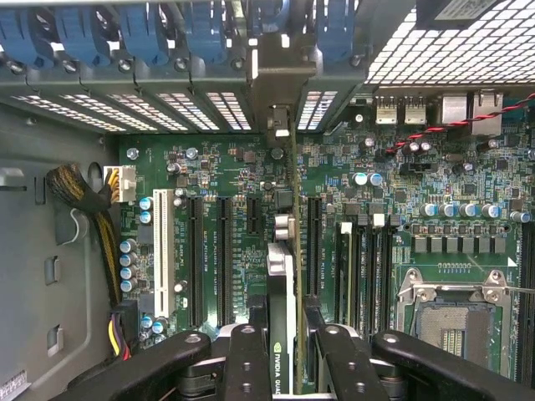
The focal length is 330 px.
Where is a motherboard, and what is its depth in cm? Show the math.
Pixel: (413, 234)
Endpoints: (121, 231), (526, 244)
Size in the image = sqrt((526 - 121)^2 + (244 - 231)^2) = 405 px
True size ≈ 27.8 cm
Depth = focal length * true size / size in the image = 330 * 27.8 / 405 = 22.7 cm
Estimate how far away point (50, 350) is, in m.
0.174
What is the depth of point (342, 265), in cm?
22.4
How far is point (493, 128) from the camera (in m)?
0.190
